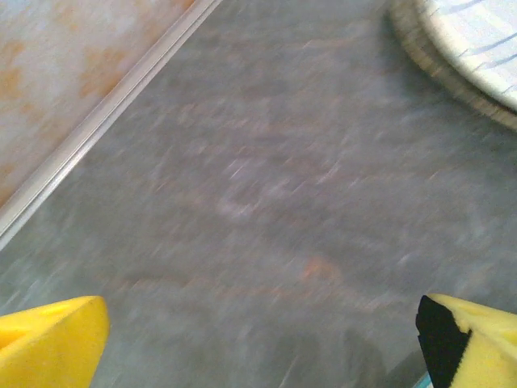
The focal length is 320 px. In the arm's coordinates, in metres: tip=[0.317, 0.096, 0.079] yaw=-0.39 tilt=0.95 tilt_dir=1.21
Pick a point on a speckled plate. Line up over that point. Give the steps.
Speckled plate: at (472, 31)
Spot straight below the gripper: (267, 334)
Error right in the picture ≈ 0.129 m
Error up in the picture ≈ 0.163 m
Picture right, in the arm's axes = (cos(yaw), sin(yaw)) = (cos(-0.39), sin(-0.39)) = (0.925, -0.380)
Picture up, in the arm's axes = (-sin(yaw), cos(yaw)) = (0.380, 0.925)
Move = error right × picture right + error up × picture up = 0.129 × (0.925, -0.380) + 0.163 × (0.380, 0.925) = (0.181, 0.102) m
Goal = tip + move = (0.317, 0.096) + (0.181, 0.102) = (0.498, 0.198) m
Length of the move = √(0.181² + 0.102²) = 0.208 m
Lined up before the move (within 0.02 m)? 0.208 ≥ 0.02, so no
